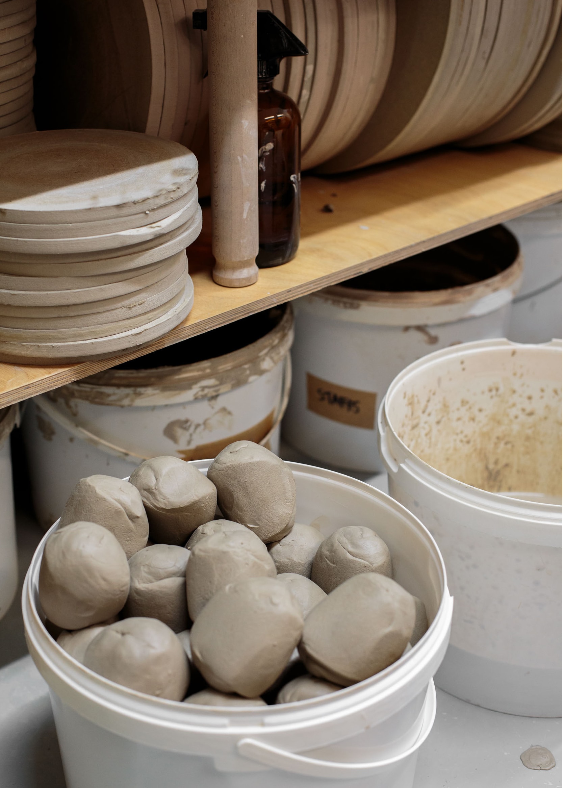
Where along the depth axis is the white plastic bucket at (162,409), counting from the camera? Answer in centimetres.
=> 113.2 cm, roughly.
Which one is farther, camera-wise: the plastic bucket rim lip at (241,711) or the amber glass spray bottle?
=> The farther one is the amber glass spray bottle.
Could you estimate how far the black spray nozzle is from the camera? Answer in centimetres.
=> The camera is 101.4 cm from the black spray nozzle.
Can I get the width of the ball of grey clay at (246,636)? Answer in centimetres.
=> Around 8.5 cm, I'd say.
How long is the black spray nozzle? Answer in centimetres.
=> Somewhere around 10.7 cm.
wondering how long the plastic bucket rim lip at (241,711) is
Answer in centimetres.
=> That's around 27.2 cm.
